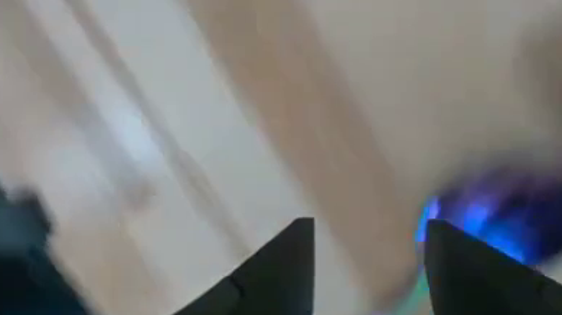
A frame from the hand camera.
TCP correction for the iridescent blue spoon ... right: 4.1 cm; up: 0.1 cm
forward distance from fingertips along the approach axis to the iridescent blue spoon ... 1.5 cm
